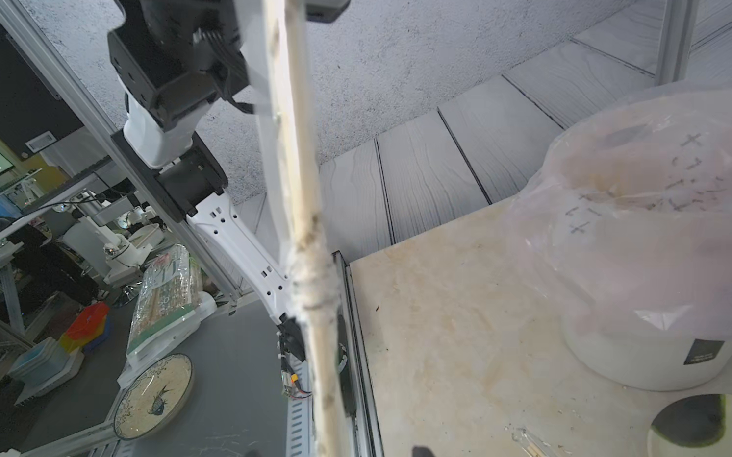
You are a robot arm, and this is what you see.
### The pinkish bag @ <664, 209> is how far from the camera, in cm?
26.0 cm

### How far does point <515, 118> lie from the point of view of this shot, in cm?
70.7 cm

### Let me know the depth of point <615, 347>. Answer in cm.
36.7 cm

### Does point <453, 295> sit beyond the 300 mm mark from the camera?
yes

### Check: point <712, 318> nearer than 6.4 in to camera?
no

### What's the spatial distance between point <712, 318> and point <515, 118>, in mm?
514 mm

